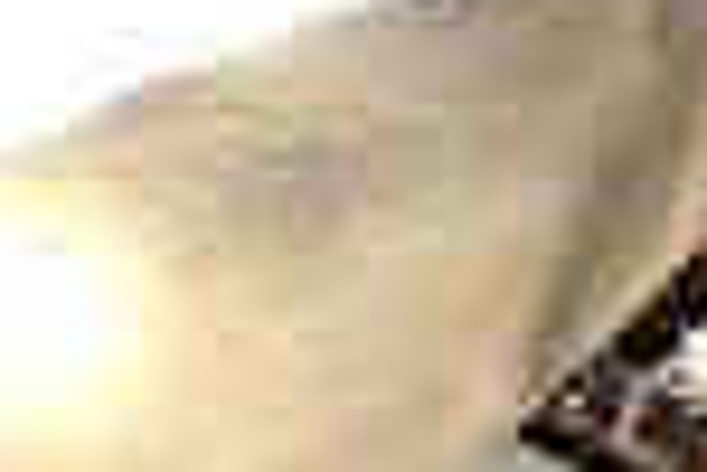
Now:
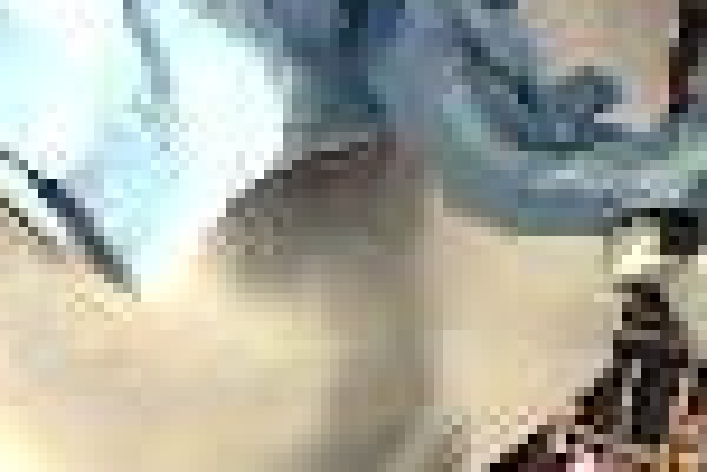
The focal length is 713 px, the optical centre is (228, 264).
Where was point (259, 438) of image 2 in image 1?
out of view
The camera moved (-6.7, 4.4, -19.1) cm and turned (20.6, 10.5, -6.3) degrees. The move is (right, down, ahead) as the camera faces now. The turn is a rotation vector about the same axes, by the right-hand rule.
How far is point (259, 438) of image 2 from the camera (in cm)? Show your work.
In image 1: out of view, so can't triangulate
Depth by eye ~ 34.6 cm
